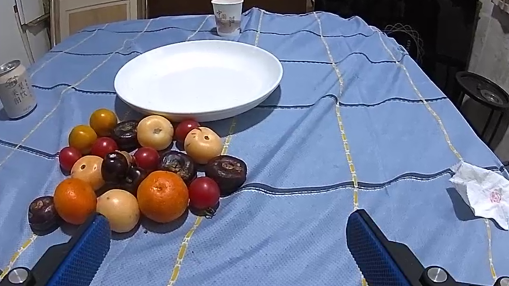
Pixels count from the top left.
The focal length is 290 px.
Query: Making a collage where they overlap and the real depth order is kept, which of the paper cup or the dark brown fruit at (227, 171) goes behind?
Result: the paper cup
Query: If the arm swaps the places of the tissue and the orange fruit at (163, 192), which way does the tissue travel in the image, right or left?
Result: left
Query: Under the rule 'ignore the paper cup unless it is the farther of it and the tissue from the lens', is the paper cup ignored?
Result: no
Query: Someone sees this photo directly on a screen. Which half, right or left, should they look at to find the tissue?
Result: right
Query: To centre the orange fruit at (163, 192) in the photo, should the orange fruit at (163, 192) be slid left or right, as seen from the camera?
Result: right
